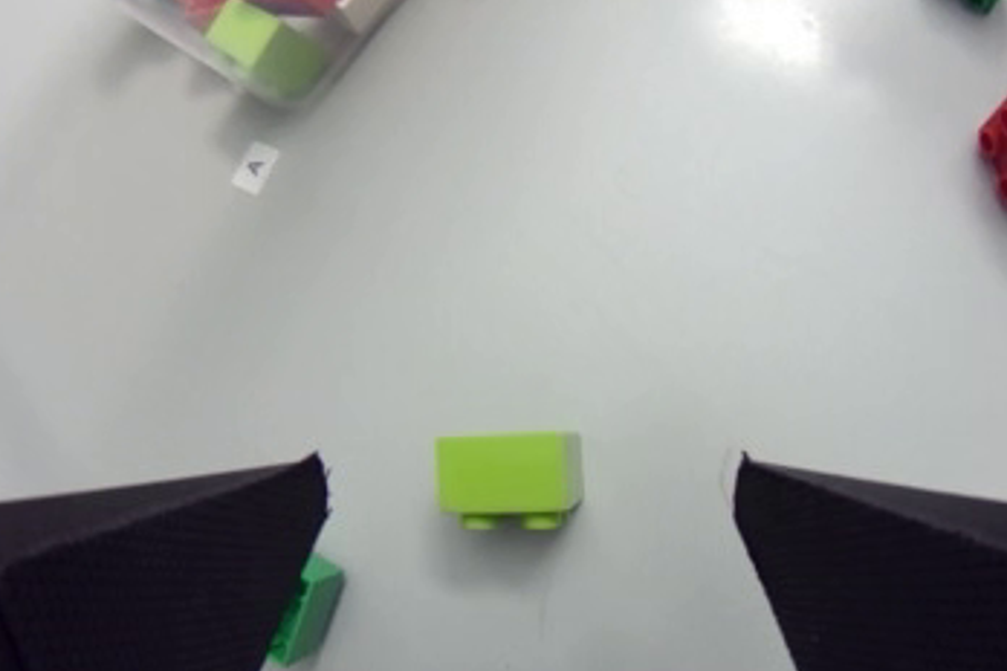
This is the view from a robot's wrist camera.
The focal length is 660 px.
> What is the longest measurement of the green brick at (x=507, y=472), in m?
About 0.034 meters.
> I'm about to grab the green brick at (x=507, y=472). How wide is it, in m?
About 0.019 meters.
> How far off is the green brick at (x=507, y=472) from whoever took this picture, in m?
About 0.151 meters.
